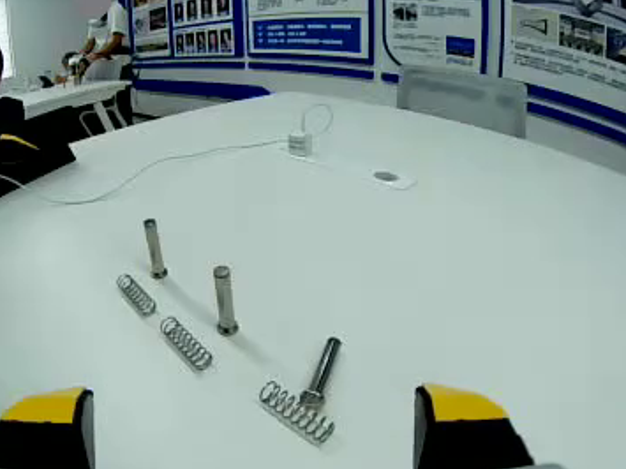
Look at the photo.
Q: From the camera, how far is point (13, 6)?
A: The range from the camera to point (13, 6) is 259.9 centimeters.
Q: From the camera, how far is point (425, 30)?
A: The range from the camera to point (425, 30) is 191.4 centimeters.
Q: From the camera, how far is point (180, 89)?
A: The range from the camera to point (180, 89) is 360.0 centimeters.
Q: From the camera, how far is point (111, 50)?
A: The range from the camera to point (111, 50) is 214.2 centimeters.
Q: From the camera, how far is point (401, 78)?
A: The range from the camera to point (401, 78) is 110.0 centimeters.
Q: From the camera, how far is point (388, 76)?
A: The range from the camera to point (388, 76) is 220.7 centimeters.
